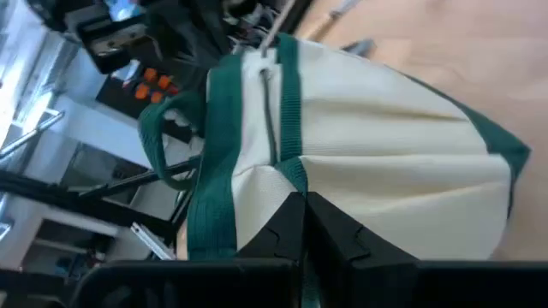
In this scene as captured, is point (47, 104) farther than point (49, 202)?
Yes

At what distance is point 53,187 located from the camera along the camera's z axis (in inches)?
23.23

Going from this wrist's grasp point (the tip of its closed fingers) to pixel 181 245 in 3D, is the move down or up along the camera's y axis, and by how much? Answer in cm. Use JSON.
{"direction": "down", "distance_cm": 19.4}

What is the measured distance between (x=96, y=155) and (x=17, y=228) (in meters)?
1.315

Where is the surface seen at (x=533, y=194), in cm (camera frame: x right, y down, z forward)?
(15.6, 2.3, 16.6)

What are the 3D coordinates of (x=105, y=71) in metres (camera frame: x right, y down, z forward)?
(-0.156, -0.077, 0.252)

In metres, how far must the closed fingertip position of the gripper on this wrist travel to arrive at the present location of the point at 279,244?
0.046

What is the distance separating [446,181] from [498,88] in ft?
0.410

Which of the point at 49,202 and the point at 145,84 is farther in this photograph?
the point at 145,84

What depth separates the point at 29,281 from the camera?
2.186 feet

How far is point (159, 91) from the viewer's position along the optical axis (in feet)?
7.824

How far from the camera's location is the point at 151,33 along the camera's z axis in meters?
0.246

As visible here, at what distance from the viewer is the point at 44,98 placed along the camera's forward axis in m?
3.716

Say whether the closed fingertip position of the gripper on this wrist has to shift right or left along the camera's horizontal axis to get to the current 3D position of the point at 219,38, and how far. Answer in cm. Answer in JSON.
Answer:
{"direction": "left", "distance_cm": 6.2}

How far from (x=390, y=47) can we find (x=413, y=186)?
25.4 cm

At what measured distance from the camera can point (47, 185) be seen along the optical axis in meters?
0.589

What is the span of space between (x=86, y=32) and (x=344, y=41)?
0.344 m

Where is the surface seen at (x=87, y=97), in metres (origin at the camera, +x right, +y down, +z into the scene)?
(-2.672, -0.824, 3.906)

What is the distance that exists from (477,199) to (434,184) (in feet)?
0.079

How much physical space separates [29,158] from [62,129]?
1.880 ft

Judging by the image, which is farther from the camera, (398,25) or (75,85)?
(75,85)

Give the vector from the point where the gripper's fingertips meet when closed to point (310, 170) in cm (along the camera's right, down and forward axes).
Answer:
(0.6, -1.1, 2.4)

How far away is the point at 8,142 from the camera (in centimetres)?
365.5

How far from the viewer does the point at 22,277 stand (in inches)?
26.04

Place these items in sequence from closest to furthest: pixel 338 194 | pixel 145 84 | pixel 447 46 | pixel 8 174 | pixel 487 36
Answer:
pixel 338 194 → pixel 487 36 → pixel 447 46 → pixel 8 174 → pixel 145 84

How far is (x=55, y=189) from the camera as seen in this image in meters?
0.589

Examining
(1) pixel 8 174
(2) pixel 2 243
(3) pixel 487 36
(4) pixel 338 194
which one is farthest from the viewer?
(2) pixel 2 243
